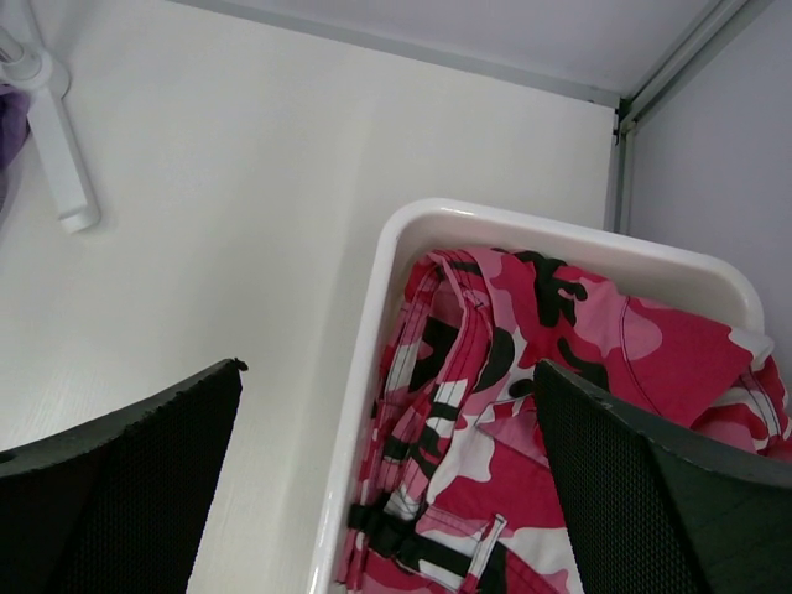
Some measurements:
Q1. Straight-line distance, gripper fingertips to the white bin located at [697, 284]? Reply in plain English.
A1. approx 31.1 centimetres

